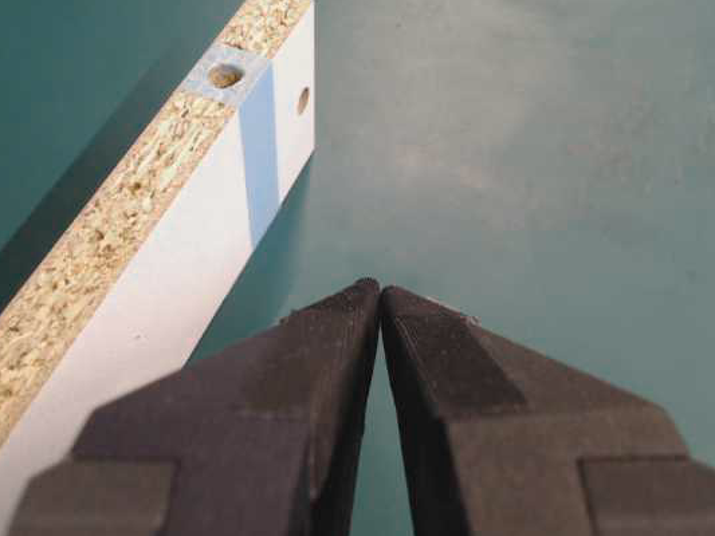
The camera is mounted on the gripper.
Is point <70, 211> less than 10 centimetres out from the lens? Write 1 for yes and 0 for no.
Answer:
0
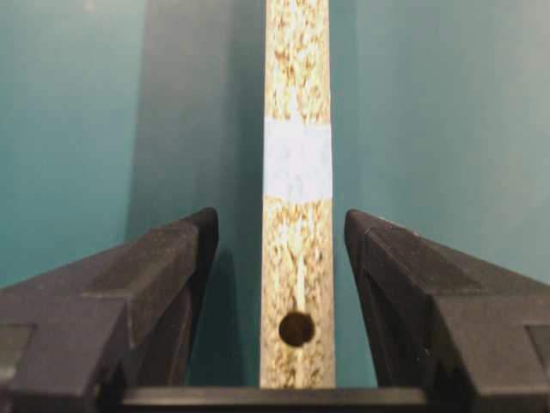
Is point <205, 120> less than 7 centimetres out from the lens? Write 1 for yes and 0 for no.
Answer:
0
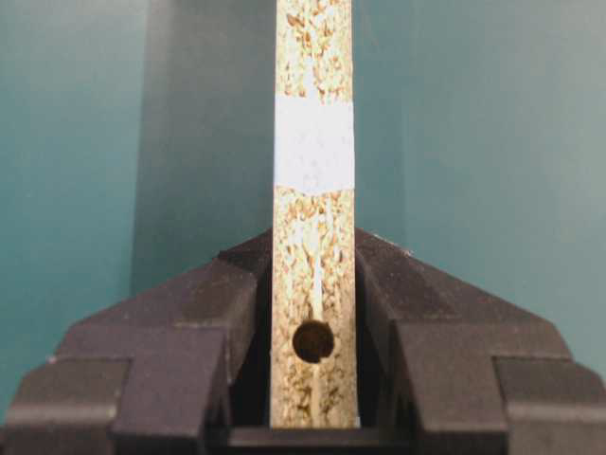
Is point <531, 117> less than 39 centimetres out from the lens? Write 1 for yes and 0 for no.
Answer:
1
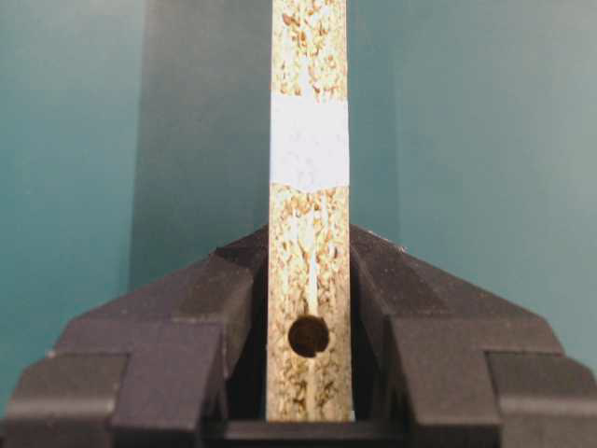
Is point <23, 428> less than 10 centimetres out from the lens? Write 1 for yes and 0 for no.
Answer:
1
